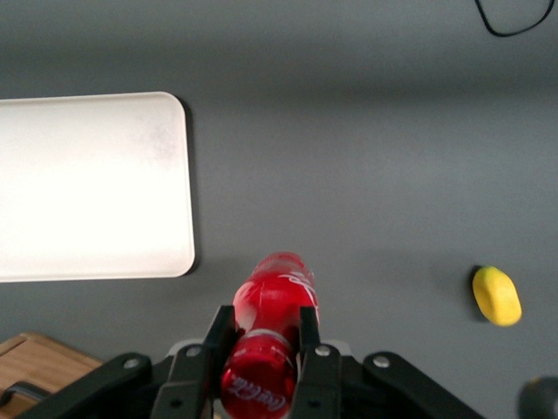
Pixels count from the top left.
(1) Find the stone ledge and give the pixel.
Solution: I can't find the stone ledge in this picture.
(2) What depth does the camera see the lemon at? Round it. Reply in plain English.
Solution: It's roughly 0.45 m from the lens.
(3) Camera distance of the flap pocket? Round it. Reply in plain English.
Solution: There isn't a flap pocket in this view.
